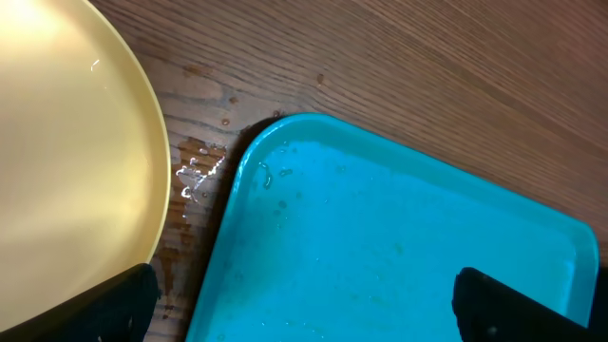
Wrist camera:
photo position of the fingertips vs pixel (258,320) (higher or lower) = higher
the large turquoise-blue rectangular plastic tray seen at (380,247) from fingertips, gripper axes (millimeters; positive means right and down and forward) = (56, 79, 111)
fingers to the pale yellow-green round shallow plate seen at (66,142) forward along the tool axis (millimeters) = 66
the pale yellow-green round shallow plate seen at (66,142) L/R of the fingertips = left
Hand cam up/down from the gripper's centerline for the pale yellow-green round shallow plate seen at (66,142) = up
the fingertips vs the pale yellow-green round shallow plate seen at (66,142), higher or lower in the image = lower
